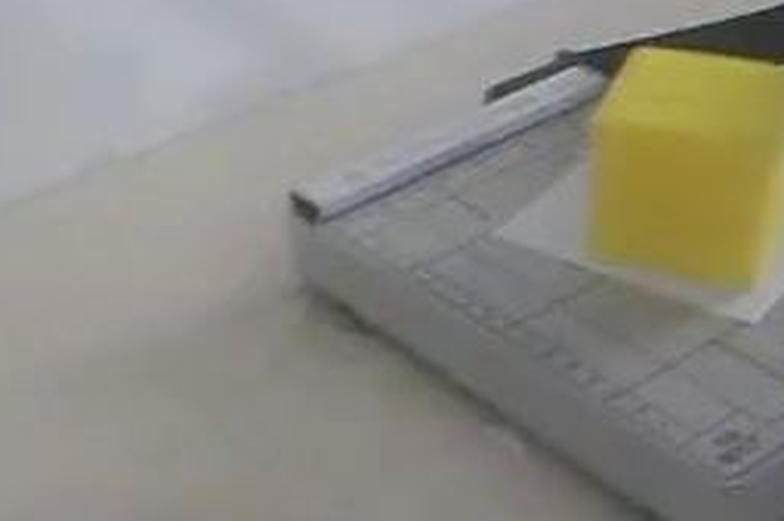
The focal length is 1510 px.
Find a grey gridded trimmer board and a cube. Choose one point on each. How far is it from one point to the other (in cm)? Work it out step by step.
Grey gridded trimmer board: at (714, 420), depth ≈ 49.6 cm
Cube: at (696, 140), depth ≈ 53.5 cm
Difference in the image plane ≈ 9.6 cm
Depth difference = 53.5 - 49.6 = 3.9 cm
Straight-line distance = √(difference in the image plane² + depth difference²) = √(9.6² + 3.9²) = 10.4 cm
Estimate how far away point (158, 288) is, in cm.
67.0
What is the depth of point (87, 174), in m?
0.752
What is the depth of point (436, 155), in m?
0.639
